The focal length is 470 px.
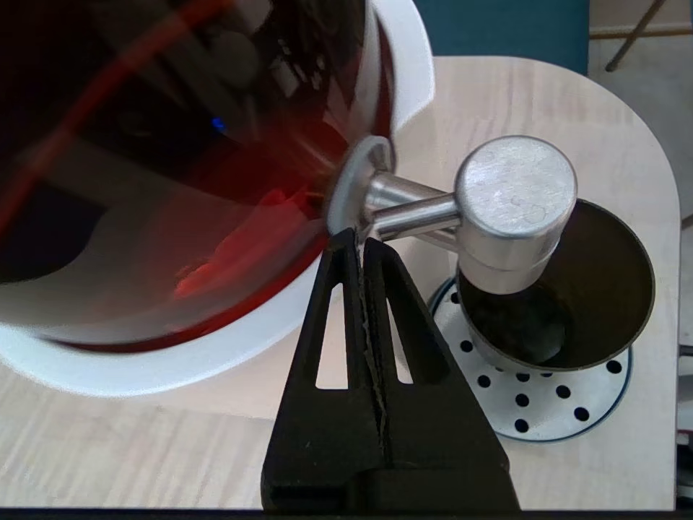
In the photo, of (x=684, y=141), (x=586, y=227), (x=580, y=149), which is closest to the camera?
(x=586, y=227)

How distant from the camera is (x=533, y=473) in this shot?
0.32 meters

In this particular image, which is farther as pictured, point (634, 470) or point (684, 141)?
point (684, 141)

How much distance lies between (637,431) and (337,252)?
0.964 ft

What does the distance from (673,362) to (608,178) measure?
143 mm

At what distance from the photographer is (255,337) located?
13.9cm

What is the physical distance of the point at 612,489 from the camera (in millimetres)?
304

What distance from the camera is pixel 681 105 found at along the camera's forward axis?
1.19 metres

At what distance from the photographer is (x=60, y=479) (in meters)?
0.39

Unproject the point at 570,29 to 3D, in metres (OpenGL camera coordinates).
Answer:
(0.373, 0.385, -0.813)

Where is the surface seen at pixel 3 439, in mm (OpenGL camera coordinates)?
(-324, -169, -416)

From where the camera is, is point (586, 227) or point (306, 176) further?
point (586, 227)

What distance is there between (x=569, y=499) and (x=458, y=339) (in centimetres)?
12.3

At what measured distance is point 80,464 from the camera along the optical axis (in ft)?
1.28

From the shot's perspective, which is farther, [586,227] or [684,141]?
[684,141]

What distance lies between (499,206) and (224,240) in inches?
2.72

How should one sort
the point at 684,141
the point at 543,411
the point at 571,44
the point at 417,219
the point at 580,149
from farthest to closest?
1. the point at 684,141
2. the point at 571,44
3. the point at 580,149
4. the point at 543,411
5. the point at 417,219

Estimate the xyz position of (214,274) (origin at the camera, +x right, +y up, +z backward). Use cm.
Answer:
(-3.8, -0.4, -13.1)

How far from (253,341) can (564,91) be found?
0.38 metres

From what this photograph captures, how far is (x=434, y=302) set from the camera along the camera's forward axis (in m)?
0.32

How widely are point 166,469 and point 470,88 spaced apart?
1.377 feet

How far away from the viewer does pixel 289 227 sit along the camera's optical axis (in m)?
0.13

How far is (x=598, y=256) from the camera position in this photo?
22.8 centimetres
